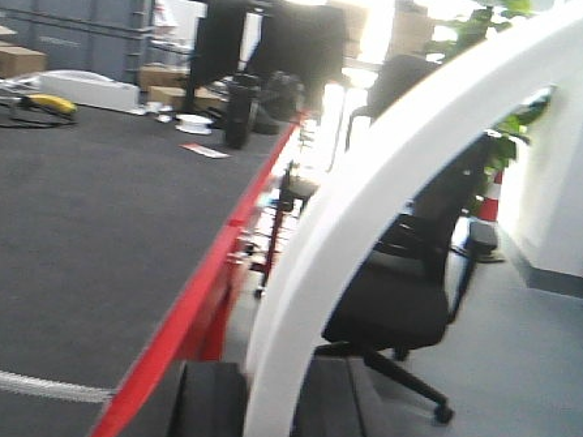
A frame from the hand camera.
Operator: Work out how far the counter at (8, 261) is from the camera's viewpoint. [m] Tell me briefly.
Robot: 0.93 m from the camera.
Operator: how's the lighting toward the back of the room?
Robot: bright, washed out by backlight
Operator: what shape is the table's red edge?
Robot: It's a long, straight strip.
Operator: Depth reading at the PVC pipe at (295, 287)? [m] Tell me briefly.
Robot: Its depth is about 0.09 m.
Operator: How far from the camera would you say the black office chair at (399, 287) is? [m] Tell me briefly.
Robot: 1.96 m, roughly.
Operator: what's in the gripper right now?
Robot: a white tube-like piece
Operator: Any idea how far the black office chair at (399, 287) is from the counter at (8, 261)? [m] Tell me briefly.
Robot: Around 1.27 m, point to point.
